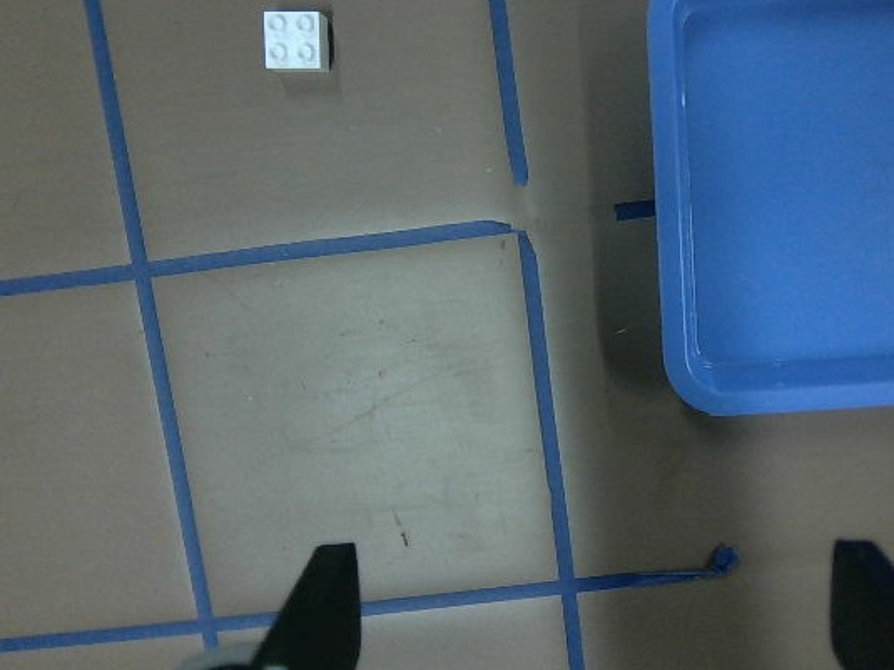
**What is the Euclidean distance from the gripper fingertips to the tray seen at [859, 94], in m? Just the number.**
0.388

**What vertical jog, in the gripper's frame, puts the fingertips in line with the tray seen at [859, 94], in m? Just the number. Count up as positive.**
0.131

